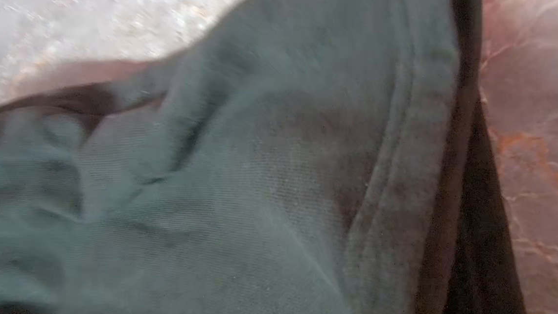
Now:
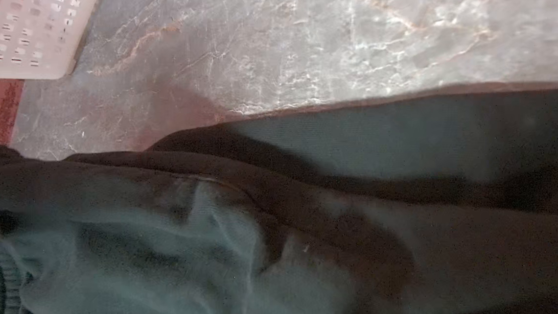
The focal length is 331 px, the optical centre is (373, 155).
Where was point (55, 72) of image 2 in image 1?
out of view
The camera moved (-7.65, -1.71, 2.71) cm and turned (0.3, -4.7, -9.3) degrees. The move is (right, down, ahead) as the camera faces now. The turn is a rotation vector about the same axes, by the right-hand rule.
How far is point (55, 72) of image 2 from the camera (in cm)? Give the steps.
Same point in image 1: out of view, so can't triangulate
Depth ≈ 37.1 cm
